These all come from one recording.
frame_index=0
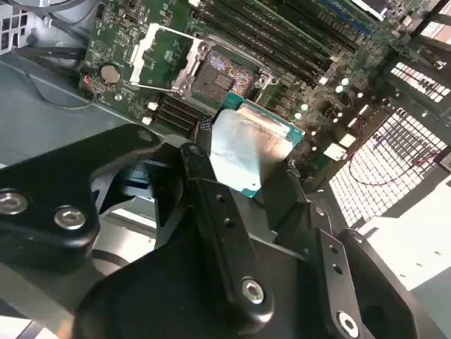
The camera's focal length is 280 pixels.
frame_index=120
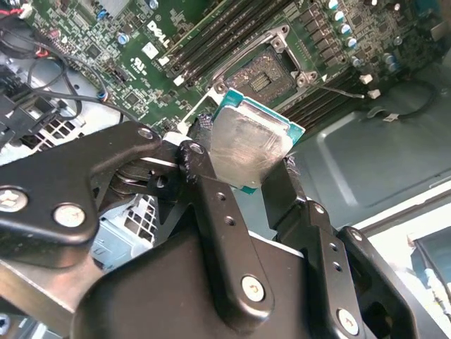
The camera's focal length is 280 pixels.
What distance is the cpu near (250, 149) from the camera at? about 14.5 centimetres
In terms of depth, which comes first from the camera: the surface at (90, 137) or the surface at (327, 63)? the surface at (90, 137)
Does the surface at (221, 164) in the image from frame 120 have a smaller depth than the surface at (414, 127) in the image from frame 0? yes
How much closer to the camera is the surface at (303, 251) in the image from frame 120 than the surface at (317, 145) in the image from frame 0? 24.7 centimetres
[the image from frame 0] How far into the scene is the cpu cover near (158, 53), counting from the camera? about 29.2 centimetres
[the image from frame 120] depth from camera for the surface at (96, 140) about 8.6 centimetres
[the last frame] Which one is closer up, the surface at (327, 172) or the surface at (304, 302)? the surface at (304, 302)
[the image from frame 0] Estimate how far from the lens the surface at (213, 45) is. about 28.2 centimetres
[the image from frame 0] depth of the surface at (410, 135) about 25.6 centimetres
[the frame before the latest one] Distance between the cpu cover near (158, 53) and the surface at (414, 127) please about 26.0 centimetres
